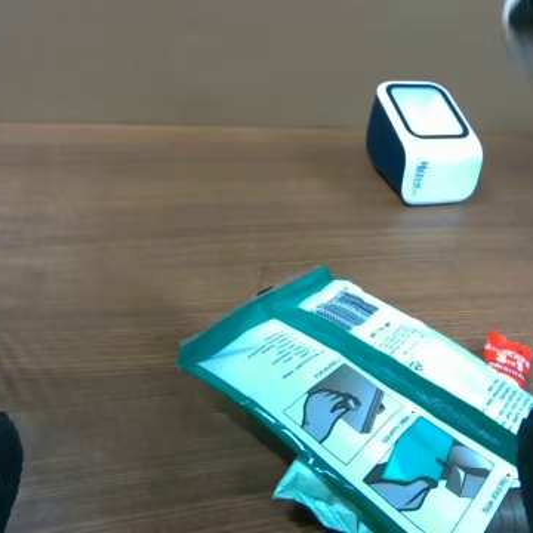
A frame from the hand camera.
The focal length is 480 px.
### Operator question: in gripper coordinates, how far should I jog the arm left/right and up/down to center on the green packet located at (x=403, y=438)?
6.2cm right / 9.8cm down

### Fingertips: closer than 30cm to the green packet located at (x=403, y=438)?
yes

